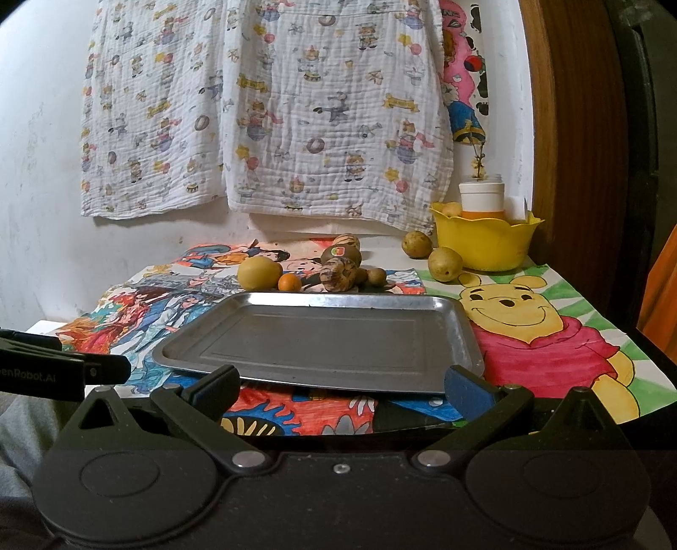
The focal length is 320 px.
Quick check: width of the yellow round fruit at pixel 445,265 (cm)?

5.4 cm.

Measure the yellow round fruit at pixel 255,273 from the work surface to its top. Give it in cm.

4.3 cm.

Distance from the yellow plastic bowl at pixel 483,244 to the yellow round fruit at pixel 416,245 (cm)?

14.4 cm.

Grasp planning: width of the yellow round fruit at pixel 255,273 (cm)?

6.6 cm.

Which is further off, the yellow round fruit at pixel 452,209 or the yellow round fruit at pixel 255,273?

The yellow round fruit at pixel 452,209.

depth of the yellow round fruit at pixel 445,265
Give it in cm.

45.3 cm.

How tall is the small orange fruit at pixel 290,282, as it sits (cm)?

2.3 cm.

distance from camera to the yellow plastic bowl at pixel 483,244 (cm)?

46.5 cm.

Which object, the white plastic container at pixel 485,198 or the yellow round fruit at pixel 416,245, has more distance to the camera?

The yellow round fruit.

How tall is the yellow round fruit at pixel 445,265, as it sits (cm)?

4.7 cm.

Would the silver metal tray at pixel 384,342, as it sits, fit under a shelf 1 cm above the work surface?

No.

